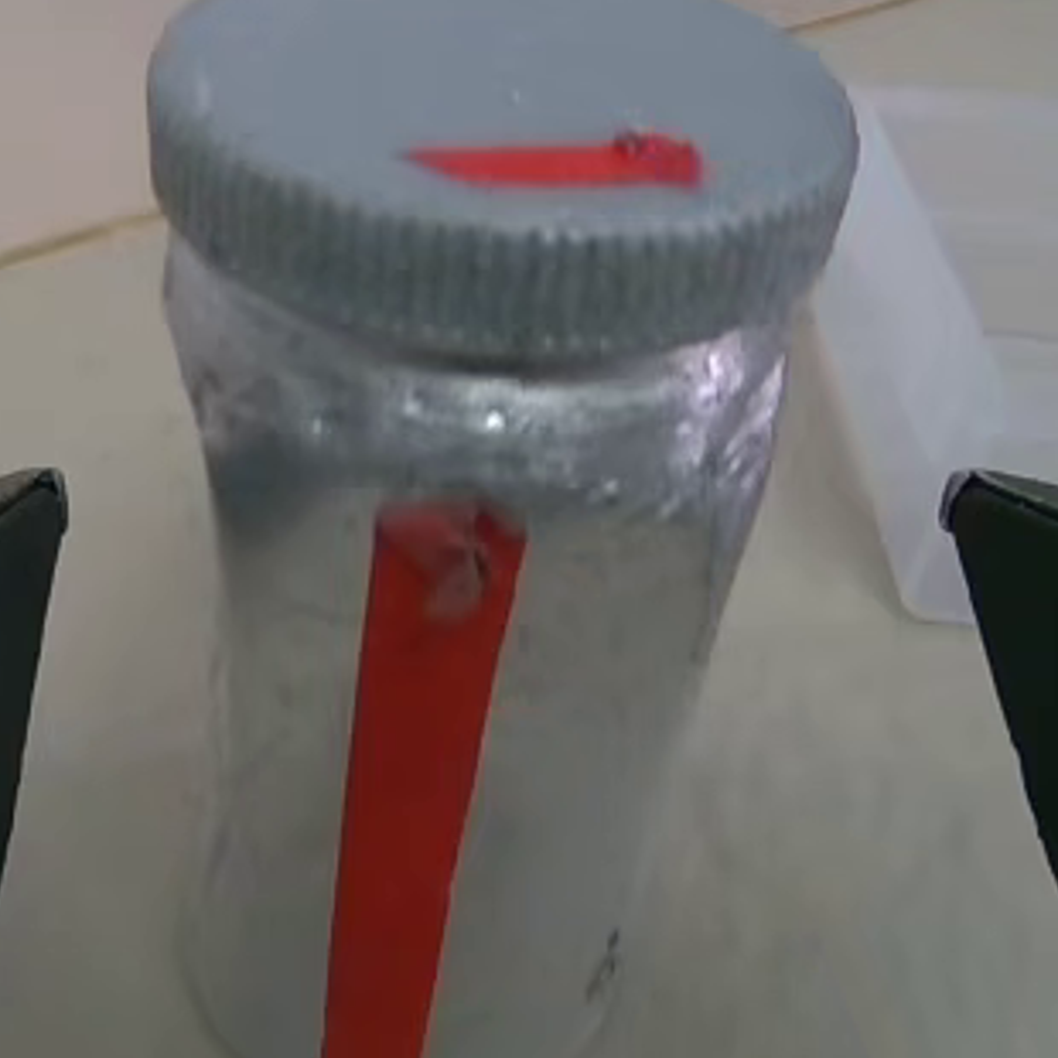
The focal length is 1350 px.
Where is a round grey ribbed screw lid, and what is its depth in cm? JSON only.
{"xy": [308, 90], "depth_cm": 8.7}
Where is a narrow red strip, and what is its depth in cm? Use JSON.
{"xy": [445, 561], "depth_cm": 9.2}
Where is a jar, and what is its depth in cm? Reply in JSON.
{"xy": [499, 196], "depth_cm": 7.9}
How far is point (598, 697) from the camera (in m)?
0.107
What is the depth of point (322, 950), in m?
0.122
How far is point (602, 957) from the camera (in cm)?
13.8
